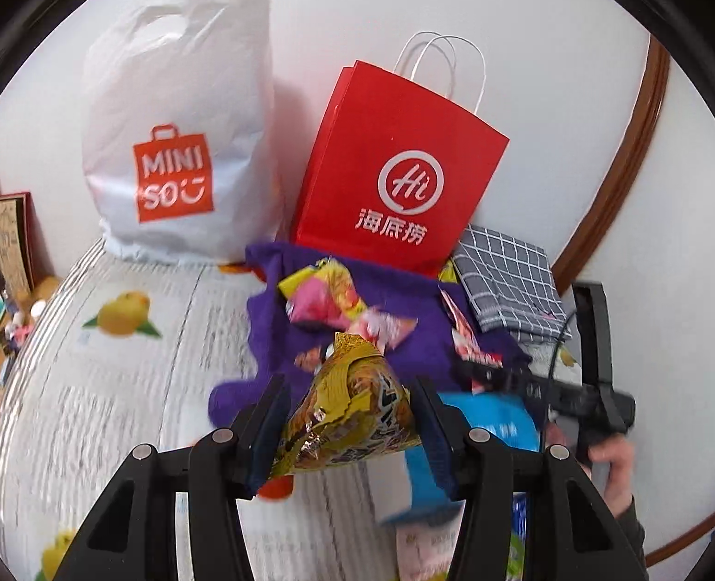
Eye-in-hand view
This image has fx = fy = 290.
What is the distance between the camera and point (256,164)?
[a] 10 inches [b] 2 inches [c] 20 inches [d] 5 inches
a

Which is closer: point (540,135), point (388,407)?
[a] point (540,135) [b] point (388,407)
b

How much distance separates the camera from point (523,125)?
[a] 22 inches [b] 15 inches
b

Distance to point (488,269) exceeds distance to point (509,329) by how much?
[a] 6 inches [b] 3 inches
b

